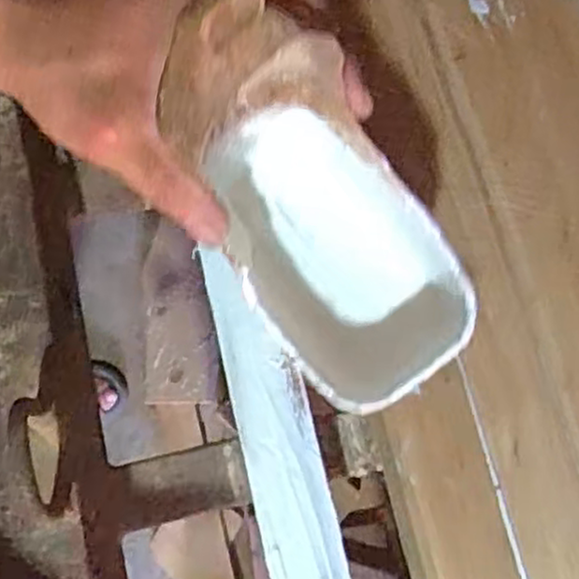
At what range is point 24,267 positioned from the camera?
1.650ft

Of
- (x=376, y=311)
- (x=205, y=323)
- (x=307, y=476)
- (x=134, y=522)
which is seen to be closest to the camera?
(x=376, y=311)

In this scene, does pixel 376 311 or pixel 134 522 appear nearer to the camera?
pixel 376 311

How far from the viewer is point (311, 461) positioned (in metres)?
0.497

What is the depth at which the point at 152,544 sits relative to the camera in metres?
1.198

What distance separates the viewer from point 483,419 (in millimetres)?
541

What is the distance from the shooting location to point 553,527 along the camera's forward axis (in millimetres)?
527

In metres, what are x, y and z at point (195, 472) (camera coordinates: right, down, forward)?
(-0.073, 0.142, 0.573)

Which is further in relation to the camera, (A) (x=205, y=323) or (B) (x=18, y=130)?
(A) (x=205, y=323)

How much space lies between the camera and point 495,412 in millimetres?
543

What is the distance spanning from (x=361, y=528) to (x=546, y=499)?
64.7 centimetres

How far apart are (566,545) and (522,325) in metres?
0.156

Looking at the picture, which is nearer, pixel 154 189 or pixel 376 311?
pixel 154 189

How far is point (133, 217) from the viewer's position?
126.9 cm

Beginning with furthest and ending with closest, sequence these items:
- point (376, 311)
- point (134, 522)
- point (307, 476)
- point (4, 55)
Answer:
point (134, 522) > point (307, 476) > point (376, 311) > point (4, 55)

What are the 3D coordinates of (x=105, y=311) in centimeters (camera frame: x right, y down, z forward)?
(-32.9, 3.8, 129.1)

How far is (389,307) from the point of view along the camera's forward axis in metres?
0.425

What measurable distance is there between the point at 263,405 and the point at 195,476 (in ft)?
0.354

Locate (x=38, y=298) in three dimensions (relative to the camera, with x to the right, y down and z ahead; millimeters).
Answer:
(-174, 6, 499)

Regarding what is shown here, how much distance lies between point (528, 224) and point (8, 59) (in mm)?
423

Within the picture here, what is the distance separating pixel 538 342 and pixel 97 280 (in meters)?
0.915

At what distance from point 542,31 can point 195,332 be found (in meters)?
0.792

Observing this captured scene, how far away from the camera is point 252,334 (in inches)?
20.14
